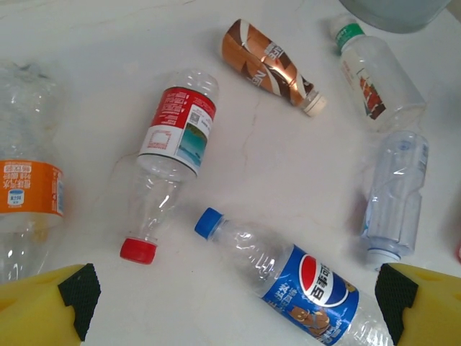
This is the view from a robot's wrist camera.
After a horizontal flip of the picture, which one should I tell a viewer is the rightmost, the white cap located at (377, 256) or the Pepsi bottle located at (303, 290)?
the Pepsi bottle
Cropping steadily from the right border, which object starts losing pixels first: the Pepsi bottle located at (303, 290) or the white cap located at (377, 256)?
the white cap
